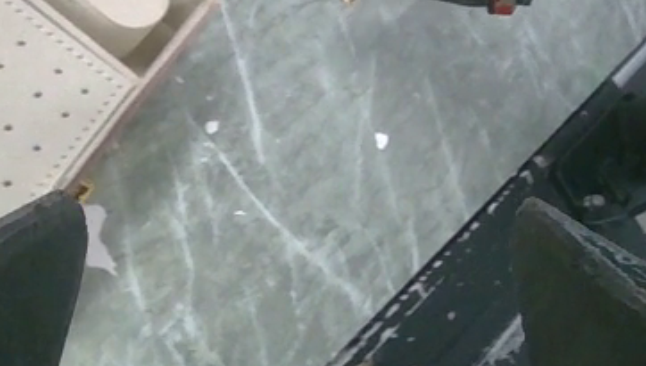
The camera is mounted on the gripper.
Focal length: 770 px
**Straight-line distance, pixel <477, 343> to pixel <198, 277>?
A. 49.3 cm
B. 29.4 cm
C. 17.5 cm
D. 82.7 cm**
C

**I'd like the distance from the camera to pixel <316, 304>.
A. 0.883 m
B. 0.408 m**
B

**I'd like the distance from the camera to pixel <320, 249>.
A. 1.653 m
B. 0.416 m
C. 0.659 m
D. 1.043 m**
B

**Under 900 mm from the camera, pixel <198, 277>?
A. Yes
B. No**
A

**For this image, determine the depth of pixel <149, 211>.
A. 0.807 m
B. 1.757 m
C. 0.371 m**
C

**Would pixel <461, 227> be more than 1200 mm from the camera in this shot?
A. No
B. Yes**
A

